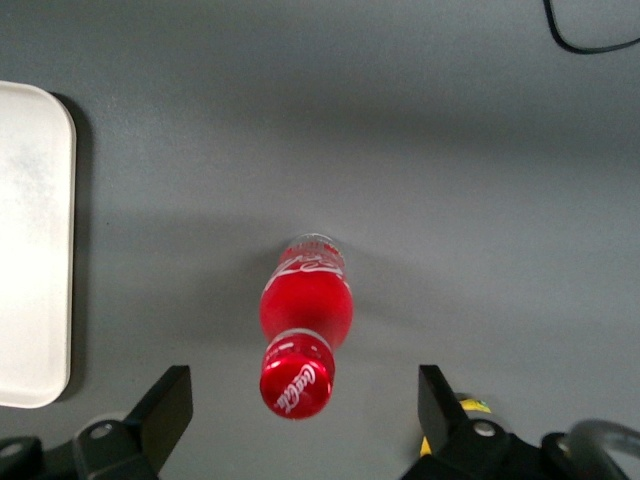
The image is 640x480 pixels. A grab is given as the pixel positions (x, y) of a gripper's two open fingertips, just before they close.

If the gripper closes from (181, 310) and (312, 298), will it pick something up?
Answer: No

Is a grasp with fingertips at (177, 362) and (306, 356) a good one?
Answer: No

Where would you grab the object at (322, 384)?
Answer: [[242, 343], [358, 356]]

